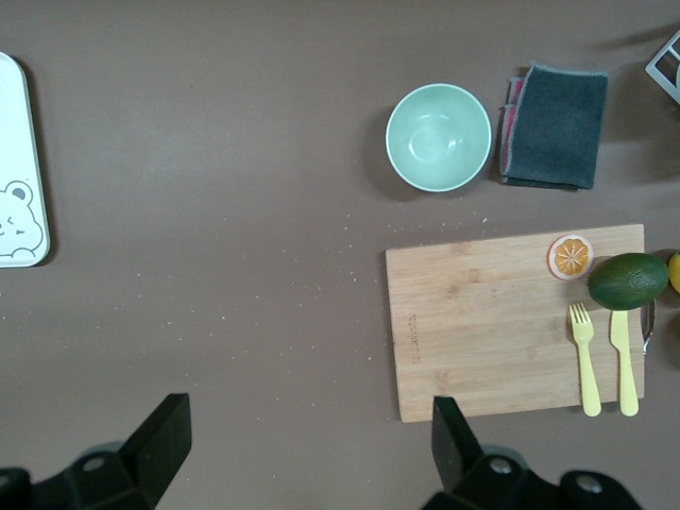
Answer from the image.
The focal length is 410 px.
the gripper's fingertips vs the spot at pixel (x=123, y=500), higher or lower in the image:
Higher
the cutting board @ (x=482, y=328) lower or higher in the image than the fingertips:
Higher
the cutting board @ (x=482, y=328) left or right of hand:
Right
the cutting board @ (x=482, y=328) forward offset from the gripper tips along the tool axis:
14in
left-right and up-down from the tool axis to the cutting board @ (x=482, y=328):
Right 8in, down 3in
